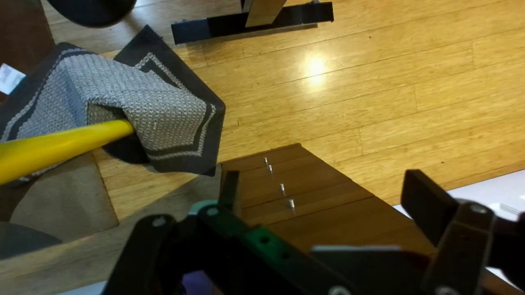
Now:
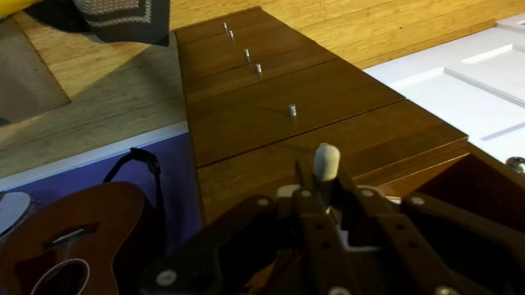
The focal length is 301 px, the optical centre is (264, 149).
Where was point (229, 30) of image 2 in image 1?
[268, 164]
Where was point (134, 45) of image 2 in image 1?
[184, 175]
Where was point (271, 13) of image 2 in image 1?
[310, 149]
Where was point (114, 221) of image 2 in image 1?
out of view
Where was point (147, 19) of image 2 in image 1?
[199, 154]
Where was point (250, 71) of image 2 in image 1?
[283, 205]
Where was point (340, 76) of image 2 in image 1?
[375, 216]
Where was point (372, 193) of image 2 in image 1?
on the gripper
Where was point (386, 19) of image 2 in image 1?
[426, 154]
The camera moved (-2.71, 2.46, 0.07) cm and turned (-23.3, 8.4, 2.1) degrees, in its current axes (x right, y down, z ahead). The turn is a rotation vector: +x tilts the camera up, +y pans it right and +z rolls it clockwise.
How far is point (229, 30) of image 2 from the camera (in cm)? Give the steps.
Match in image 1: (268, 164)
Lens distortion: small
Corrected for the turn = (268, 164) rotated by (23.3, -8.4, -2.1) degrees = (220, 37)
Shift in x = 220 - 229 = -9 px, too small to triangulate
Depth ≈ 105.0 cm
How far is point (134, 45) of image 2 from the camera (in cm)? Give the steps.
Match in image 1: (184, 175)
Lens distortion: small
Corrected for the turn = (184, 175) rotated by (23.3, -8.4, -2.1) degrees = (127, 51)
Shift in x = 127 - 134 = -7 px, too small to triangulate
Depth ≈ 122.8 cm
